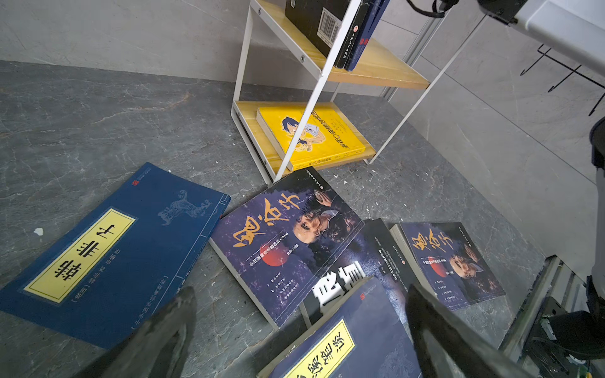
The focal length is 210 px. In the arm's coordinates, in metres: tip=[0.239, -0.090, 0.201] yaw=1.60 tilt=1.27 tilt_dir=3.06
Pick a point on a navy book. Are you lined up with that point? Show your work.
Navy book: pixel (116, 268)
Spot straight below the gripper: (244, 360)
Error right in the image: about -0.149 m
Error up in the image: about 0.066 m
Image right, in the arm's axes = (cos(yaw), sin(yaw)) = (cos(1.60), sin(1.60)) = (-0.029, 1.000)
Image up, in the arm's axes = (-sin(yaw), cos(yaw)) = (-1.000, -0.029)
Move = error right * image right + error up * image up = -0.149 * (-0.029, 1.000) + 0.066 * (-1.000, -0.029) = (-0.062, -0.151) m
Target = tip + move = (0.239, -0.090) + (-0.062, -0.151) = (0.177, -0.241) m
Length of the move = sqrt((-0.062)^2 + (-0.151)^2) = 0.163 m
Lined up (within 0.02 m)? 0.163 >= 0.02, so no
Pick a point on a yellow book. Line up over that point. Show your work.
Yellow book: pixel (328, 142)
Spot straight below the gripper: (244, 360)
Error right in the image: about 0.106 m
Error up in the image: about 0.335 m
Image right, in the arm's axes = (cos(yaw), sin(yaw)) = (cos(1.60), sin(1.60)) = (-0.029, 1.000)
Image up, in the arm's axes = (-sin(yaw), cos(yaw)) = (-1.000, -0.029)
Move = error right * image right + error up * image up = 0.106 * (-0.029, 1.000) + 0.335 * (-1.000, -0.029) = (-0.338, 0.096) m
Target = tip + move = (0.239, -0.090) + (-0.338, 0.096) = (-0.099, 0.006) m
Length of the move = sqrt((-0.338)^2 + 0.096^2) = 0.351 m
Lined up to begin with (within 0.02 m)? 0.351 >= 0.02, so no
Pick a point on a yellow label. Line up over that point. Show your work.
Yellow label: pixel (53, 284)
Spot straight below the gripper: (244, 360)
Error right in the image: about -0.190 m
Error up in the image: about 0.046 m
Image right, in the arm's axes = (cos(yaw), sin(yaw)) = (cos(1.60), sin(1.60)) = (-0.029, 1.000)
Image up, in the arm's axes = (-sin(yaw), cos(yaw)) = (-1.000, -0.029)
Move = error right * image right + error up * image up = -0.190 * (-0.029, 1.000) + 0.046 * (-1.000, -0.029) = (-0.040, -0.191) m
Target = tip + move = (0.239, -0.090) + (-0.040, -0.191) = (0.199, -0.281) m
Length of the move = sqrt((-0.040)^2 + (-0.191)^2) = 0.195 m
Lined up to begin with (within 0.02 m)? 0.195 >= 0.02, so no
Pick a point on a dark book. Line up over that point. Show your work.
Dark book: pixel (280, 239)
Spot straight below the gripper: (244, 360)
Error right in the image: about 0.024 m
Error up in the image: about 0.123 m
Image right, in the arm's axes = (cos(yaw), sin(yaw)) = (cos(1.60), sin(1.60)) = (-0.029, 1.000)
Image up, in the arm's axes = (-sin(yaw), cos(yaw)) = (-1.000, -0.029)
Move = error right * image right + error up * image up = 0.024 * (-0.029, 1.000) + 0.123 * (-1.000, -0.029) = (-0.124, 0.020) m
Target = tip + move = (0.239, -0.090) + (-0.124, 0.020) = (0.115, -0.070) m
Length of the move = sqrt((-0.124)^2 + 0.020^2) = 0.126 m
Lined up to begin with (within 0.02 m)? 0.126 >= 0.02, so no
